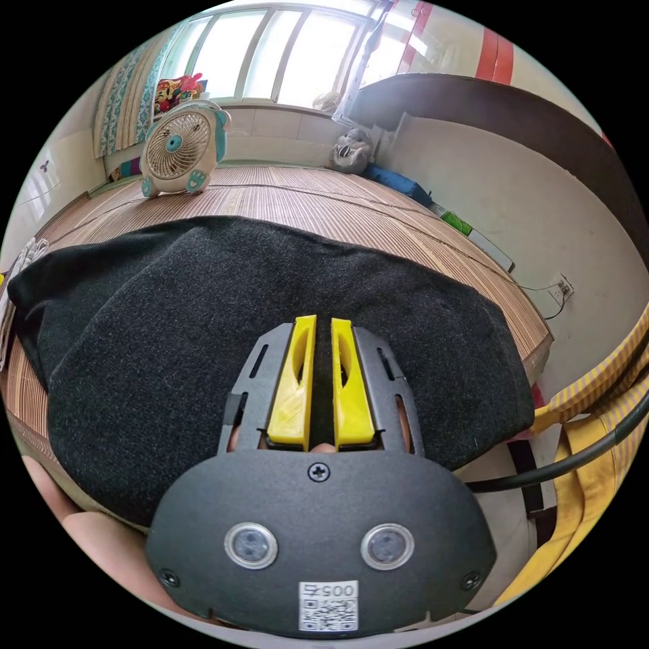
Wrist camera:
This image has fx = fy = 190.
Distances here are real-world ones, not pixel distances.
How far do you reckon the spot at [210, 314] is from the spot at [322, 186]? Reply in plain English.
The distance separating the spot at [210, 314] and the spot at [322, 186] is roughly 30.1 inches.

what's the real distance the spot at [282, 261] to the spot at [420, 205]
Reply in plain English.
The estimated distance from the spot at [420, 205] to the spot at [282, 261] is 45.4 inches.

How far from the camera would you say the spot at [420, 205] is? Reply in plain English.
Measured from the camera, the spot at [420, 205] is 36.5 inches away.

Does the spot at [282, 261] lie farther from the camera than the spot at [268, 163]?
no

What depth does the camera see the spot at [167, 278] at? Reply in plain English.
The spot at [167, 278] sits 6.9 inches from the camera.

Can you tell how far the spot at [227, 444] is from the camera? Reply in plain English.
Seen from the camera, the spot at [227, 444] lies at a depth of 2.1 inches.

